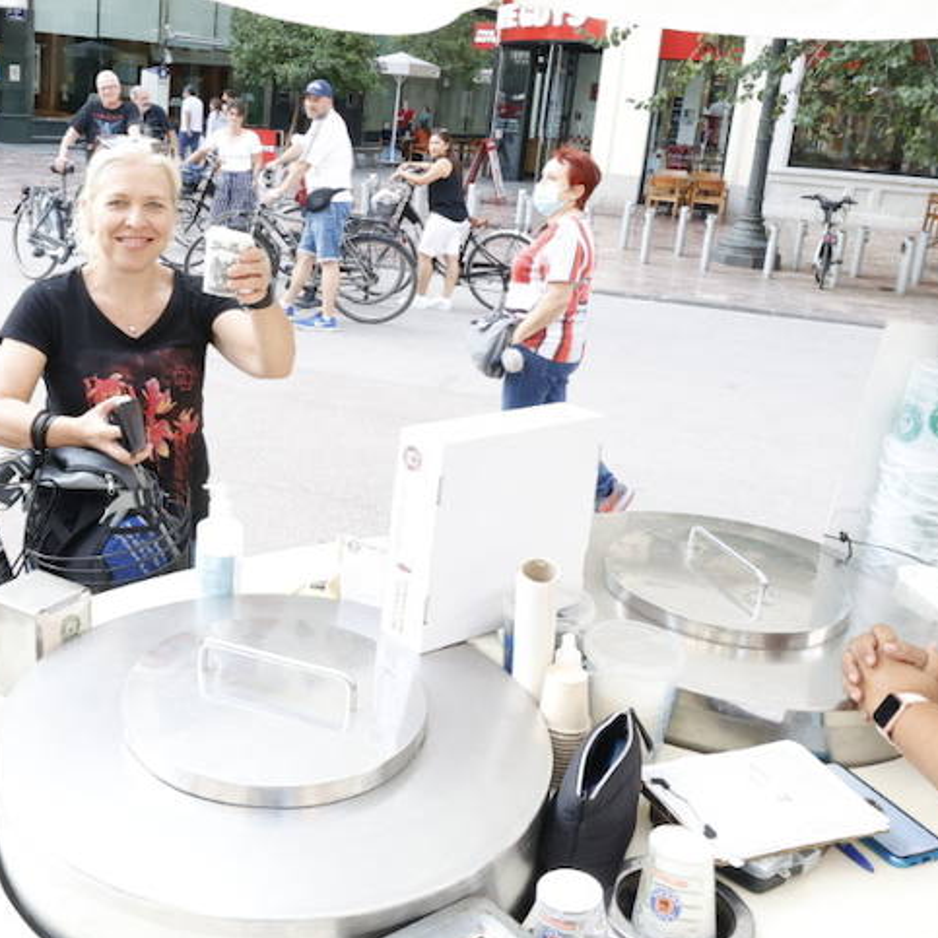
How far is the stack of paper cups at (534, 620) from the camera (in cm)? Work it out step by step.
Edge pixels: (541, 559), (526, 693)
Physical span ≈ 18.9 cm
Apparent span = sqrt((541 - 526)^2 + (693 - 559)^2) = 135 px
Focal length ≈ 1140 px
Distance from the camera = focal length * physical span / apparent span = 1140 * 18.9 / 135 = 159.6 cm
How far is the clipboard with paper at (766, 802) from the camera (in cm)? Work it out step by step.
Edge pixels: (644, 774), (887, 824)
Physical span ≈ 30.6 cm
Apparent span = sqrt((887 - 644)^2 + (824 - 774)^2) = 248 px
Distance from the camera = focal length * physical span / apparent span = 1140 * 30.6 / 248 = 140.7 cm
